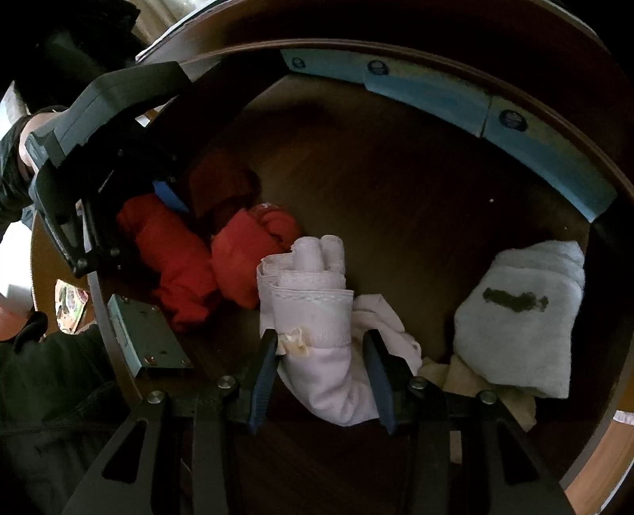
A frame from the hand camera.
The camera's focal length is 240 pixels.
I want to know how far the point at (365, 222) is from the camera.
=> About 0.162 metres.
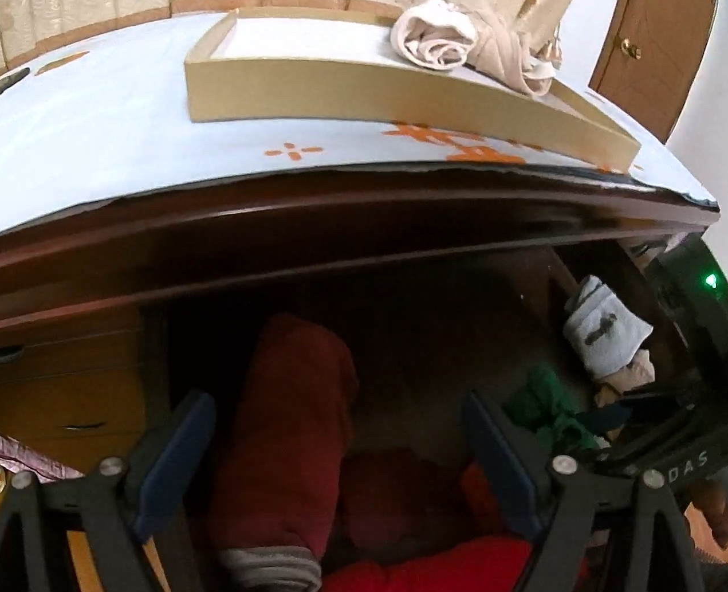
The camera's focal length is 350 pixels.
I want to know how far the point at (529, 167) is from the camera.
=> About 0.146 metres.
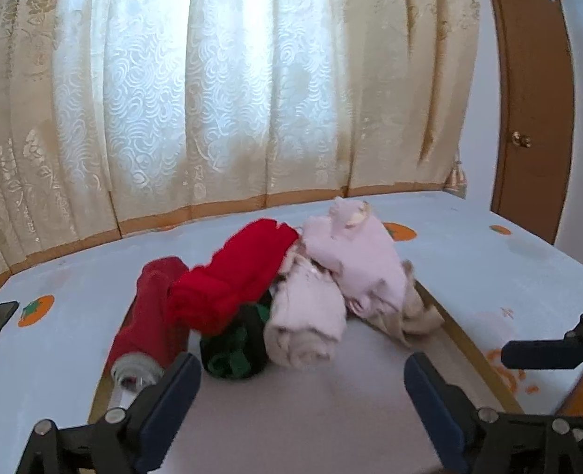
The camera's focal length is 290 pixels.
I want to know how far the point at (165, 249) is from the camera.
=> About 0.446 metres.
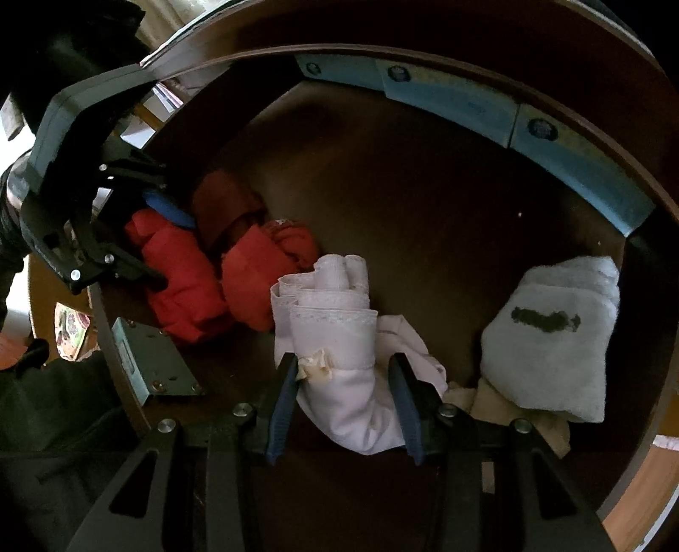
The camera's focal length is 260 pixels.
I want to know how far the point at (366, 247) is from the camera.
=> About 0.166 metres.
